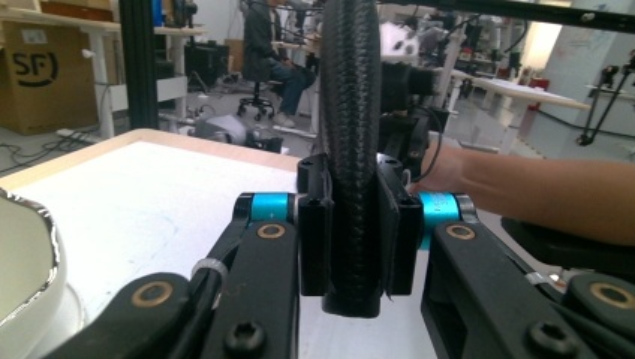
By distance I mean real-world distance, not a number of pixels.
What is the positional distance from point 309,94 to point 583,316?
3.277m

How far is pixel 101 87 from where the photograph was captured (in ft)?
6.309

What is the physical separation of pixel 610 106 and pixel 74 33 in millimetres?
5069

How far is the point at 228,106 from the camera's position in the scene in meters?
3.239

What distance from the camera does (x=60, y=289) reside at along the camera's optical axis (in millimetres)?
184

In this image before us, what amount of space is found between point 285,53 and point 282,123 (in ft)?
2.111

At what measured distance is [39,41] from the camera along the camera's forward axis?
1964mm

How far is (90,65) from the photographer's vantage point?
2257 millimetres

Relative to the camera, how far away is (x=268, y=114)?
3.270 m

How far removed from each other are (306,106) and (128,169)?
295.1cm

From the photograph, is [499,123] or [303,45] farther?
[499,123]

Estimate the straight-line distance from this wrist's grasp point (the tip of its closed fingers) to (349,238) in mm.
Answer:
23

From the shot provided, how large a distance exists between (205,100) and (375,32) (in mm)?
3539

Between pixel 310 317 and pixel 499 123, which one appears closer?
pixel 310 317

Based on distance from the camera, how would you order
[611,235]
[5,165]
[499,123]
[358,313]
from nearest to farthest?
[358,313]
[611,235]
[5,165]
[499,123]

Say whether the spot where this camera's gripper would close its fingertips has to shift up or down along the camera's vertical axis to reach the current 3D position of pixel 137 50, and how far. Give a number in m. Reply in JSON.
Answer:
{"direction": "up", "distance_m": 0.478}

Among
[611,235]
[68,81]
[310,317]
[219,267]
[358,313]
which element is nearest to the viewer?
[219,267]

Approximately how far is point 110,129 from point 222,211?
2071 mm

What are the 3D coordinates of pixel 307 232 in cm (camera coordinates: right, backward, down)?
(-0.3, -8.3, 1.4)

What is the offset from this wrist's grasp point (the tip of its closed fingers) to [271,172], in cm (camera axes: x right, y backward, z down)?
(-8.2, -39.9, -1.8)

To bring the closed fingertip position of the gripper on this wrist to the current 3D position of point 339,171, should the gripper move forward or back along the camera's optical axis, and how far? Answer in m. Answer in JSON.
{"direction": "back", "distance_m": 0.020}

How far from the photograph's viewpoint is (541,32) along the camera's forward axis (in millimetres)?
4218

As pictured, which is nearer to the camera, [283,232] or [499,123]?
[283,232]

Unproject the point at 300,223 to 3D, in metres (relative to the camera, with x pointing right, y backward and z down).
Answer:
(-0.004, -0.083, 0.011)

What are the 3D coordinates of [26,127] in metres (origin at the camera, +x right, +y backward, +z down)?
(-1.835, -2.030, -0.325)

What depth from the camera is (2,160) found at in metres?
1.712

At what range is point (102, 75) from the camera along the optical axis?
6.240ft
